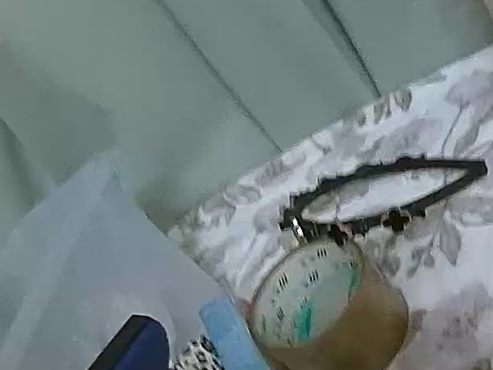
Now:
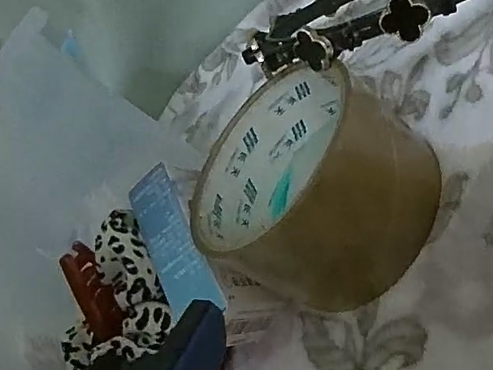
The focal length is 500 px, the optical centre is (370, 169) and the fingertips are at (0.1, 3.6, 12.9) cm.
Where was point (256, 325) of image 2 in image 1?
out of view
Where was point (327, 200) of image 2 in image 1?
[347, 323]
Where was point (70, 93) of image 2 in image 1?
[129, 224]
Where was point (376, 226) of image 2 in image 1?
[372, 338]
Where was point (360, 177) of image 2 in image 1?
[366, 310]
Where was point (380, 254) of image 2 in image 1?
[373, 354]
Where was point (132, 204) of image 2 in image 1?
[202, 318]
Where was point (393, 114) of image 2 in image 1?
[378, 270]
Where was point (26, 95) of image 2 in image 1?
[86, 220]
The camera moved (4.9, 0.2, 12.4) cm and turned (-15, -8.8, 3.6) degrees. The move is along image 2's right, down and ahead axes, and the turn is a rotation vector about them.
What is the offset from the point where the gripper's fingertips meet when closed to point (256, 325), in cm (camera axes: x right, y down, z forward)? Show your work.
Match in image 1: out of view, so can't triangulate
Depth ~ 20.6 cm
Right of the camera ~ -5.0 cm
Down from the camera ~ 6.8 cm
Offset = (right, down, depth) - fingertips = (-5.0, 6.8, 20.6) - (0.1, 3.6, 12.9) = (-5.1, 3.2, 7.7) cm
Would the fingertips close on that exact spot? no
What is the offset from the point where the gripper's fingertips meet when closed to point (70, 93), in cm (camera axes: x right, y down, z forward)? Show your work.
Match in image 1: (129, 224)
Lens distortion: too large to triangulate
Depth ~ 25.6 cm
Right of the camera ~ -17.9 cm
Down from the camera ~ -4.6 cm
Offset = (right, down, depth) - fingertips = (-17.9, -4.6, 25.6) - (0.1, 3.6, 12.9) = (-18.0, -8.2, 12.7) cm
Would the fingertips close on that exact spot? no
